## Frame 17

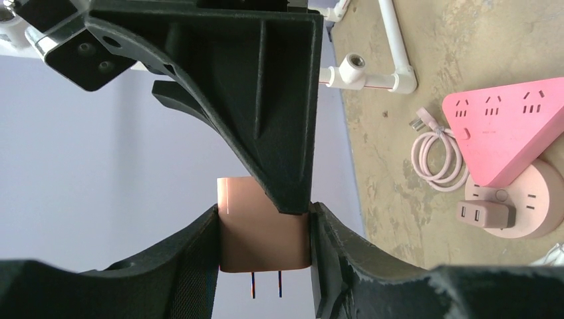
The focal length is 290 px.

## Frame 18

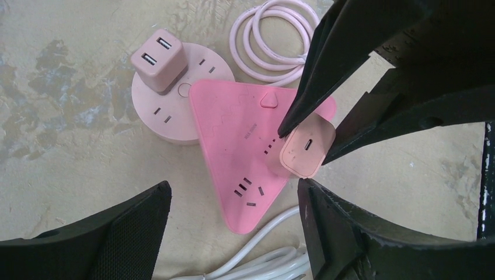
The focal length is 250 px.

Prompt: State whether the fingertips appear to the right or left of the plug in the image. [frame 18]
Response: Right.

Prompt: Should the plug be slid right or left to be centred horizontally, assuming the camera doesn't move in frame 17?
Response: Left.

